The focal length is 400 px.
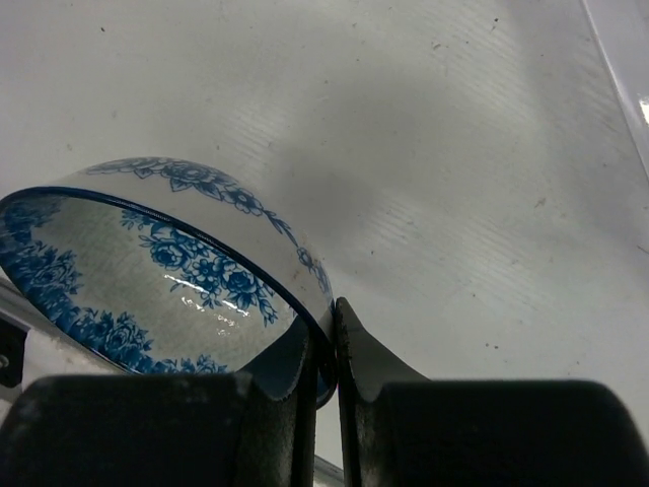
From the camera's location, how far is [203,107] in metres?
0.239

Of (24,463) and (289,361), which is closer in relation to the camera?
(24,463)

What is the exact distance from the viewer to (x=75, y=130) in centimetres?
26.5

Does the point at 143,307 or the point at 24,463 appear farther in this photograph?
the point at 143,307

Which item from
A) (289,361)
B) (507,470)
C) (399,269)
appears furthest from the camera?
(399,269)

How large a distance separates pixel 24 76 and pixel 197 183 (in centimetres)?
24.3

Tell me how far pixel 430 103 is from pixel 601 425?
20.5cm

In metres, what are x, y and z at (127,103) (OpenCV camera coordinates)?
(-0.129, -0.092, 0.249)

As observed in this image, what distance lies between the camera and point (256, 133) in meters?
0.239

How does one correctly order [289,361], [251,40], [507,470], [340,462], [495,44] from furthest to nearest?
[340,462] → [251,40] → [495,44] → [289,361] → [507,470]

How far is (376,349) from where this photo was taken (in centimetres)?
9.9

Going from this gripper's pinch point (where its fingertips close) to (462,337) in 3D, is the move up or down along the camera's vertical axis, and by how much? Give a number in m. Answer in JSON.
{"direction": "down", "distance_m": 0.040}

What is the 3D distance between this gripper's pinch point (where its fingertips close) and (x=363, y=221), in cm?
10.5

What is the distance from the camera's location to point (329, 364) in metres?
0.112

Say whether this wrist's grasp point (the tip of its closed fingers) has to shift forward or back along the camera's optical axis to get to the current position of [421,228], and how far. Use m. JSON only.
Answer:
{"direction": "forward", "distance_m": 0.090}

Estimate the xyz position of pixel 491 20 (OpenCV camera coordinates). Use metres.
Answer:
(0.077, -0.111, 0.191)

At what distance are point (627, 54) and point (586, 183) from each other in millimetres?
62

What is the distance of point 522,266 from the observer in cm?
23.5

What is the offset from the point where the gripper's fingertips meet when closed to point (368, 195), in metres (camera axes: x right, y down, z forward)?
(0.023, -0.050, 0.089)

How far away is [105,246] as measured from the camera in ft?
0.478

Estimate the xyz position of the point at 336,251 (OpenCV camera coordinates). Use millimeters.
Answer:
(2, 1, 258)

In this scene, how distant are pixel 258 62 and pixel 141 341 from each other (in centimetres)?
15.9

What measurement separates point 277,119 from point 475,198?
0.403 feet

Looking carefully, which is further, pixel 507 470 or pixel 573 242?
pixel 573 242

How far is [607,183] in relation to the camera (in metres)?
0.208

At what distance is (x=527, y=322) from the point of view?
0.249m

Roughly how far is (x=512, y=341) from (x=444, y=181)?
0.116 m
